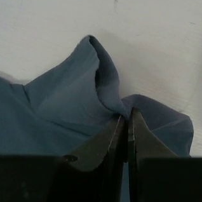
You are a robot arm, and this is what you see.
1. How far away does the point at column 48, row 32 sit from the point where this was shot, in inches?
13.1 in, roughly.
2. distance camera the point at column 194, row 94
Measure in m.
About 0.292 m.
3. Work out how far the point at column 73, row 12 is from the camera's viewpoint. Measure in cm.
About 33.0 cm.
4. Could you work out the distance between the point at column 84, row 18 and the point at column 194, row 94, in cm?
Roughly 17.3 cm in a straight line.
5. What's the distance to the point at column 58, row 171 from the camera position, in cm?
Looks like 3.5 cm.
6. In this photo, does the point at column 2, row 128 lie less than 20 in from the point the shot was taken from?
Yes
